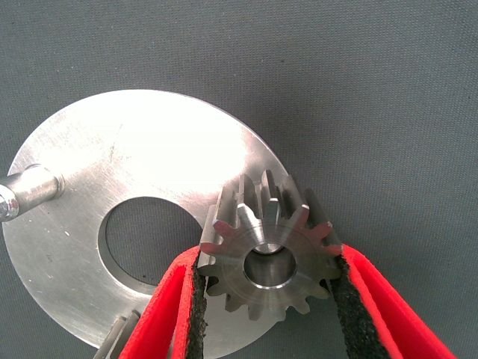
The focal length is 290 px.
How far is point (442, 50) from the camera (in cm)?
11.0
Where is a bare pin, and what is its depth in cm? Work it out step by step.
Pixel: (33, 188)
Edges: (18, 172), (35, 207)
Span in pixels = sqrt((35 - 18)^2 + (207 - 172)^2) = 39 px
Actual span: about 1.4 cm
Distance from the camera = focal length * actual span / span in pixels = 290 * 1.4 / 39 = 10.4 cm
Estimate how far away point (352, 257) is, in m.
0.081
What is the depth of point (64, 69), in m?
0.115
